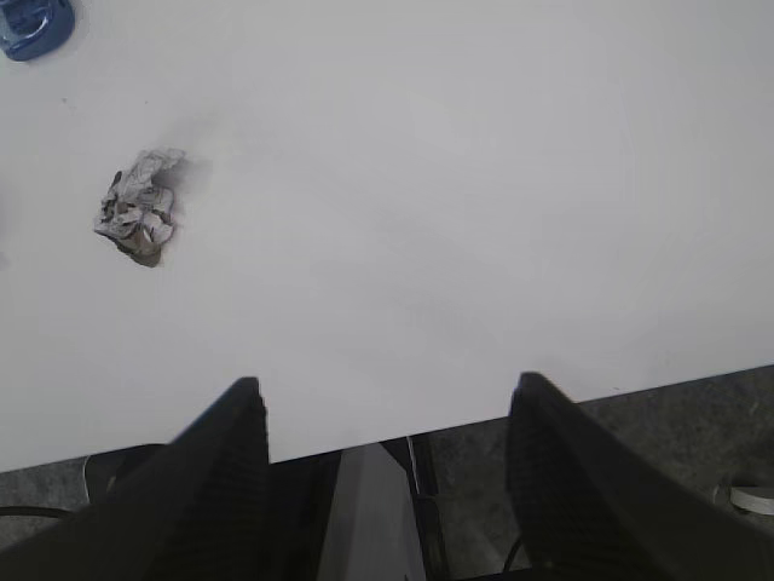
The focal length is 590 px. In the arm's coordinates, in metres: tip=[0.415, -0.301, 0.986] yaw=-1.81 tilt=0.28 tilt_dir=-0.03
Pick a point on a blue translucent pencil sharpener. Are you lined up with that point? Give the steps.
Blue translucent pencil sharpener: pixel (36, 27)
Spot straight below the gripper: (398, 258)
Offset right in the picture ~ -0.185 m
Offset up in the picture ~ 0.118 m
Picture right, in the arm's axes = (cos(yaw), sin(yaw)) = (cos(-1.81), sin(-1.81)) = (-0.237, -0.972)
Picture up, in the arm's axes = (-sin(yaw), cos(yaw)) = (0.972, -0.237)
Move = offset right * picture right + offset up * picture up = -0.185 * (-0.237, -0.972) + 0.118 * (0.972, -0.237) = (0.159, 0.152) m
Target = tip + move = (0.415, -0.301) + (0.159, 0.152) = (0.574, -0.149) m
Length of the move = sqrt(0.159**2 + 0.152**2) = 0.220 m
Lined up (within 0.02 m)? 0.220 >= 0.02, so no
